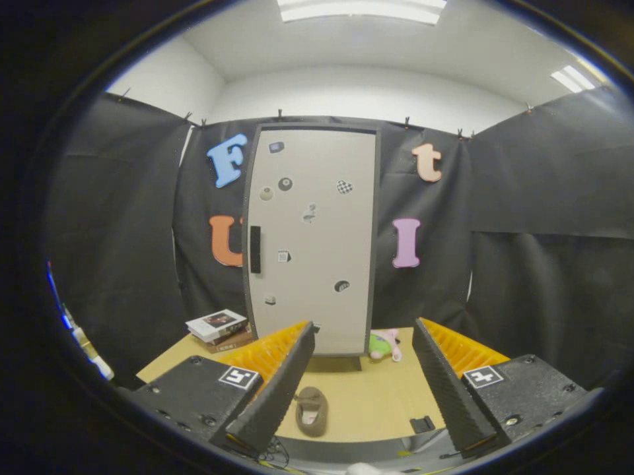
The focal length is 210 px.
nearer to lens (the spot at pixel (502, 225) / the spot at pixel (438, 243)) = The spot at pixel (502, 225)
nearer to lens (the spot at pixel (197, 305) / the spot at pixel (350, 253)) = The spot at pixel (350, 253)
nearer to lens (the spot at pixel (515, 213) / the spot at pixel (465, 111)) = The spot at pixel (515, 213)
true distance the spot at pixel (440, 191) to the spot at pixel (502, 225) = 43.1 cm
